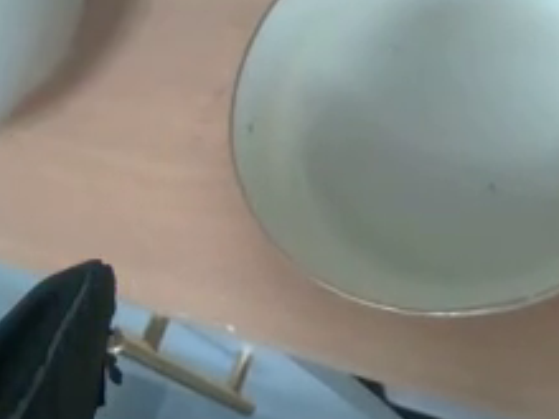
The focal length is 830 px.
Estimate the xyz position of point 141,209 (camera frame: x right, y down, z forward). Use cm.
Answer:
(-4.6, 0.1, 29.6)

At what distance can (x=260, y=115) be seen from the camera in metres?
0.276

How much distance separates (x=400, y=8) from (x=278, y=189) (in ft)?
0.260

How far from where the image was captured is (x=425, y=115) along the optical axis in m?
0.272

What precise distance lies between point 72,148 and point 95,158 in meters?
0.012

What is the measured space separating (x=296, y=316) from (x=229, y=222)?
0.044 m

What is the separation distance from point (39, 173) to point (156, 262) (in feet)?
0.220

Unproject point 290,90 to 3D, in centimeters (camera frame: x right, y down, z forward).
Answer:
(0.5, -3.9, 28.4)

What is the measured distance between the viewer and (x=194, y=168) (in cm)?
29.7

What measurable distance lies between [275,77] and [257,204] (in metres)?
0.051

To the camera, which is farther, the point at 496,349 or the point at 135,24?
the point at 135,24

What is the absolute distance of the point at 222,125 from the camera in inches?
11.94

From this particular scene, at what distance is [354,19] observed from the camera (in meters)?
0.289

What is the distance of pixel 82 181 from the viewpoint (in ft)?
1.021

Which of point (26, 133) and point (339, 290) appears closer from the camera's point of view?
point (339, 290)

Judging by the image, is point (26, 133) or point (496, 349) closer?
point (496, 349)

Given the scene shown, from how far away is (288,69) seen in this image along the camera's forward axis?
285 millimetres

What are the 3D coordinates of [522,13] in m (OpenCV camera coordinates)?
(0.078, -0.063, 0.267)

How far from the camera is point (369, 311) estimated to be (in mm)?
248

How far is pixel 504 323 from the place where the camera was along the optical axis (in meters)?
0.233

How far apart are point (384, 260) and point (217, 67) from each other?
109mm
